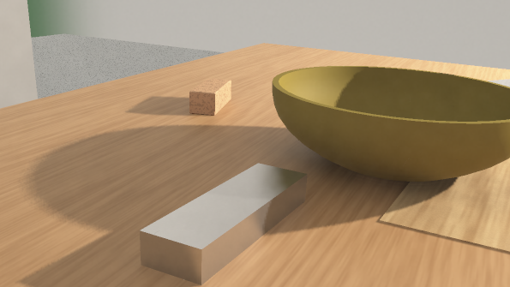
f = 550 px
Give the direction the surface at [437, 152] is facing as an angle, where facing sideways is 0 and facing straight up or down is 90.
about 24 deg
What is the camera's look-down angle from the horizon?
about 17 deg
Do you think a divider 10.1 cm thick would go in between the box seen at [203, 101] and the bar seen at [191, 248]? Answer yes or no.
yes
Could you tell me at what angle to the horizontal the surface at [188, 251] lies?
about 90 deg
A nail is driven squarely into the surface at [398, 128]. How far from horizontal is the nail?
about 3 deg
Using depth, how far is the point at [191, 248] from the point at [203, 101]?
about 27.0 cm
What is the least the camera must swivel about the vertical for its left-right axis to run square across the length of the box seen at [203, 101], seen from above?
about 9 deg
